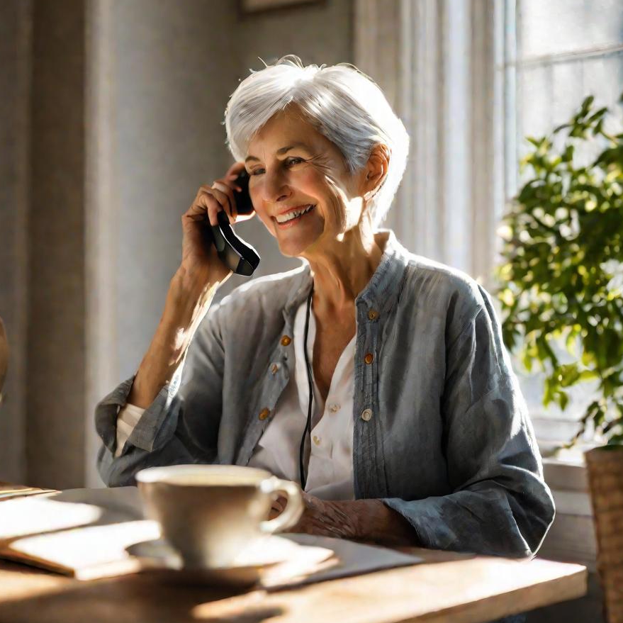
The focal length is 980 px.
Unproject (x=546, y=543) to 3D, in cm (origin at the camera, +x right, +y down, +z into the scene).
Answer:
(54, 54, 227)

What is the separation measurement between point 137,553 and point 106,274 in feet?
6.35

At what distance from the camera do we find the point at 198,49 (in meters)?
2.99

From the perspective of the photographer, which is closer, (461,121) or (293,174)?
(293,174)

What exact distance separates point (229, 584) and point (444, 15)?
2.00 m

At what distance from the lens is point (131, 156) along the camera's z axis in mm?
2836

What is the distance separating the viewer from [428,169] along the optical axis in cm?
256

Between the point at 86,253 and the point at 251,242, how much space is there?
1.61ft

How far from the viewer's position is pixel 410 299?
1.64 meters

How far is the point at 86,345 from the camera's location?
2.79m

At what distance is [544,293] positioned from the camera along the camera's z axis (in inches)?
83.5

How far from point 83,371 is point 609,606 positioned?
1.79 metres

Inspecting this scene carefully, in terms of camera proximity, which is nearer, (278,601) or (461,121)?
(278,601)

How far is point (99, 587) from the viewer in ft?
2.94

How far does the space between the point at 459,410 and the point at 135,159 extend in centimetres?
166

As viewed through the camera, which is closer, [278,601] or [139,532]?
[278,601]

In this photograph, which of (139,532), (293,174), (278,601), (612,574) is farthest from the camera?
(293,174)

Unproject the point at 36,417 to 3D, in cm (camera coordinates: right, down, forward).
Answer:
(-82, 32, 291)

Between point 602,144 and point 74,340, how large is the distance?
1.54 meters

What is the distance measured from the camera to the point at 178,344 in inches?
66.8

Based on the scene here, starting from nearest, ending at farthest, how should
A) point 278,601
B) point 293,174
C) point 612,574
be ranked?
1. point 278,601
2. point 612,574
3. point 293,174

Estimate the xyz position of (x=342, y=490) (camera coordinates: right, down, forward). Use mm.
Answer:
(50, 288, 1571)

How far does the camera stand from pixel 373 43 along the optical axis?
261 cm
